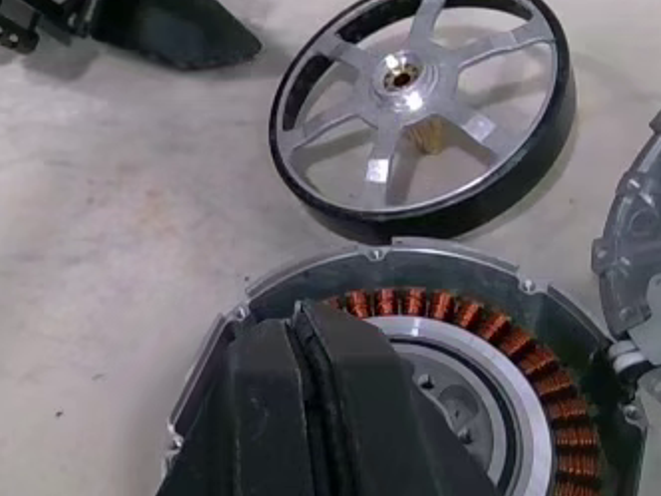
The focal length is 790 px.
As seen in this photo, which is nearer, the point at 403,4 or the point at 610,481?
the point at 610,481

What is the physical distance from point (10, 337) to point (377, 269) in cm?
10.7

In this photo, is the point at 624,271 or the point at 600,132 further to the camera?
the point at 600,132

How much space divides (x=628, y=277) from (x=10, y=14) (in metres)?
0.17

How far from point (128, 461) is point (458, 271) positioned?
0.284 feet

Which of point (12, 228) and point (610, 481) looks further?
point (12, 228)

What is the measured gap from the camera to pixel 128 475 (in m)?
0.17

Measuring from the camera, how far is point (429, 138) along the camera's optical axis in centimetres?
20.0

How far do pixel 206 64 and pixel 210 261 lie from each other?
6.8 centimetres

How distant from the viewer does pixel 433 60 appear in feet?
0.65

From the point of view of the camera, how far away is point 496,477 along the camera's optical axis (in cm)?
13.7

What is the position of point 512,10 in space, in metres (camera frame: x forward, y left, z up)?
(0.205, -0.045, 0.059)

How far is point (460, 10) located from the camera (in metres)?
0.22

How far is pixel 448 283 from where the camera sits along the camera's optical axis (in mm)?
158

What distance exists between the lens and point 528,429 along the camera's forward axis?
13.9 cm

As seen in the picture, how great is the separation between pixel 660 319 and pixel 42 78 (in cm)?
20.2

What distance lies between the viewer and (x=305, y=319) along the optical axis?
0.09 metres

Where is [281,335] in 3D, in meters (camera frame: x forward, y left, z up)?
(0.090, 0.006, -0.010)

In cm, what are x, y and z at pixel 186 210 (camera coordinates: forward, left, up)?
(21.4, 4.0, 1.0)

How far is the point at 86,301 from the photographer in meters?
0.21

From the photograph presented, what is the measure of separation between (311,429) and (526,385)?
80mm
